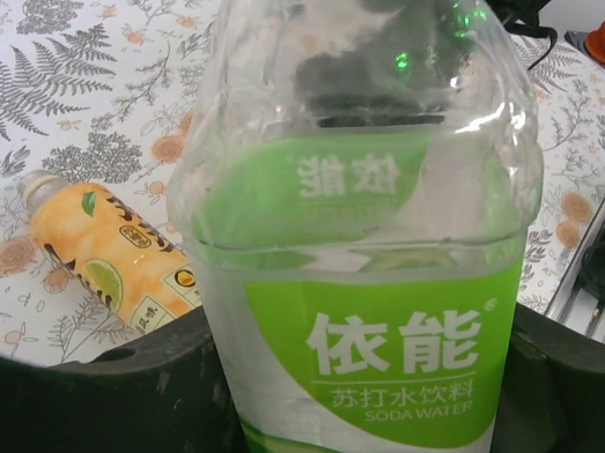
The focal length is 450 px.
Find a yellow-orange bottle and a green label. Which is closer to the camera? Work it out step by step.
Yellow-orange bottle: at (86, 230), depth: about 30.8 cm
Green label: at (401, 359), depth: about 7.0 cm
Comparison: 7.0 < 30.8
Answer: green label
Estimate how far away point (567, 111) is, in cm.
57.7
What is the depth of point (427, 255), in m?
0.065
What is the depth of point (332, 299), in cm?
6.6
